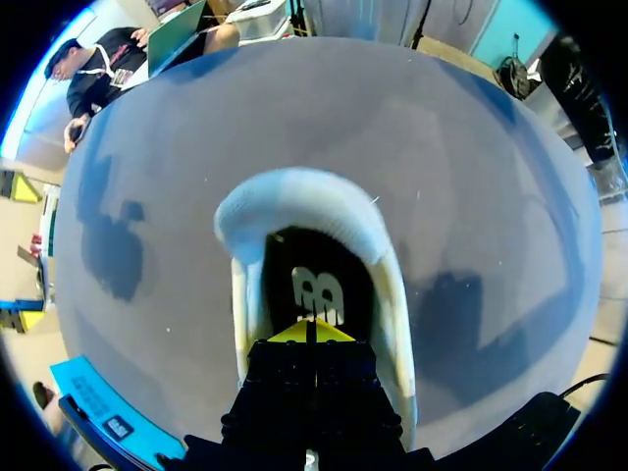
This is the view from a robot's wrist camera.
For this image, determine the depth of point x=143, y=262. Measure in cm. Tell me briefly. -> Point x=143, y=262 sits about 18.0 centimetres away.
how far is it point x=163, y=388 to point x=222, y=200
Measure in cm. Tell me briefly. -> roughly 26.2 centimetres
What's the z-distance of point x=267, y=96 from the camera? Measure in cm. Tell me briefly. -> It's roughly 18.0 centimetres from the lens.
camera to point x=222, y=200 distance pls
Measure in cm. Tell me briefly. -> It's roughly 17.4 centimetres from the lens.
What's the range from the camera to point x=212, y=119? Measure in cm. Tell me briefly. -> About 18.4 centimetres from the camera.
Determine whether point x=451, y=273 is located at a distance greater than 20 centimetres from the camera. -> no
How far does point x=277, y=145 lie from the point of view of this shot? Measure in cm. Tell me briefly. -> That's 17.4 centimetres.
what depth is point x=163, y=388 at
Measure in cm. Tell me briefly. -> It's roughly 16.8 centimetres from the lens.
